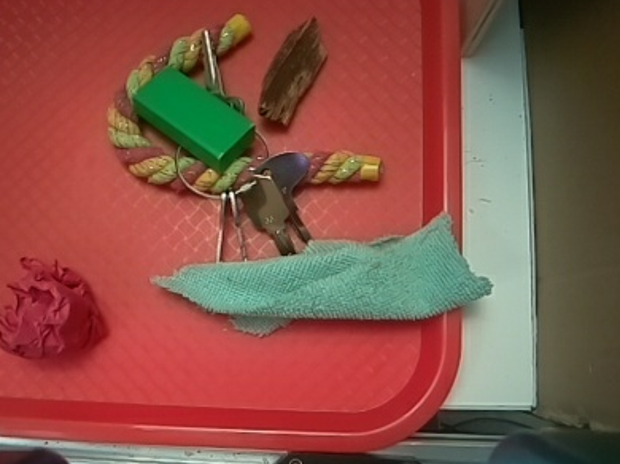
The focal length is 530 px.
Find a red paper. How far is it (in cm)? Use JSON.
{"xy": [48, 309], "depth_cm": 25.5}
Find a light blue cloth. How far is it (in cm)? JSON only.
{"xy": [334, 278], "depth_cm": 26.5}
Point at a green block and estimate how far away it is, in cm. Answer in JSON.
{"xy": [193, 119], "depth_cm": 27.1}
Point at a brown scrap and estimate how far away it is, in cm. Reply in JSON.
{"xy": [293, 67], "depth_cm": 28.8}
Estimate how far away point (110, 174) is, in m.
0.293
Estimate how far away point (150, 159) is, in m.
0.281
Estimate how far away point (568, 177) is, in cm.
25.6
